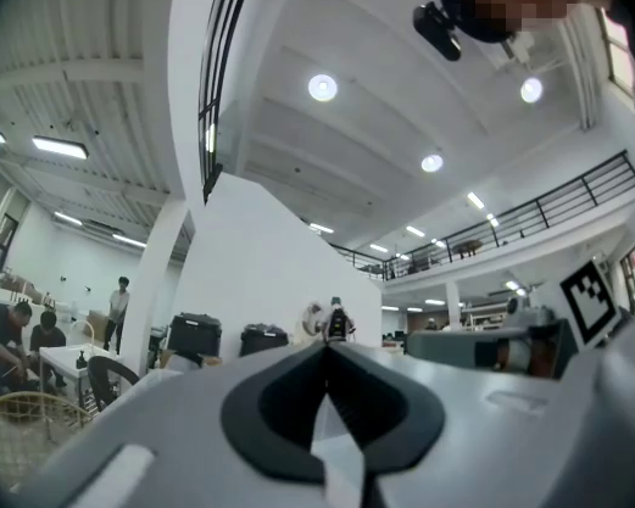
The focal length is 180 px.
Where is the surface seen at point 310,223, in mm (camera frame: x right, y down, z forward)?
(-369, -1533, 9062)

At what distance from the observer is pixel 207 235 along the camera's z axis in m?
2.741

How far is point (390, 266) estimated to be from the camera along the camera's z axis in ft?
22.410

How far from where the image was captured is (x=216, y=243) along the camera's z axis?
277.2 centimetres

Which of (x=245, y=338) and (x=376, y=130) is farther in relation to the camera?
(x=376, y=130)

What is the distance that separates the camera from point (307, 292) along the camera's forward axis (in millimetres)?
3300

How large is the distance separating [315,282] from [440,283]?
11.791 feet

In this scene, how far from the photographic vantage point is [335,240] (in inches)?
403.72

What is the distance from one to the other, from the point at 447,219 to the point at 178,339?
958.8 centimetres

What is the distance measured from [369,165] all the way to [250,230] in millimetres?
4737

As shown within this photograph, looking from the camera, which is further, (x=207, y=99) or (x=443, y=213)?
(x=443, y=213)

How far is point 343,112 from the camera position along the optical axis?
4.221 meters

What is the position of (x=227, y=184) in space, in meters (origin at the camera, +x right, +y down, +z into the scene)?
(-1.720, -1.315, 3.164)

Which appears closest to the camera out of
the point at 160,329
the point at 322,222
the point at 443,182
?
the point at 160,329

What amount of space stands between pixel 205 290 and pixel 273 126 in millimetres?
4929

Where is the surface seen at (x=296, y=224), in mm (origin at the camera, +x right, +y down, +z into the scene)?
(-418, -591, 3637)

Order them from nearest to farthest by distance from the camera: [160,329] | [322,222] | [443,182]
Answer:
[160,329] < [443,182] < [322,222]

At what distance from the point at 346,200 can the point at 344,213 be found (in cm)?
88.4

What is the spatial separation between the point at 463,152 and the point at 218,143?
796.2 centimetres

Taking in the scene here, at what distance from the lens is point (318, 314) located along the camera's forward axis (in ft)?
10.761

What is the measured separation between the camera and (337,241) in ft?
33.873

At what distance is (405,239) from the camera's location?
911.1 cm

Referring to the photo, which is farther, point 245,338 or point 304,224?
point 304,224
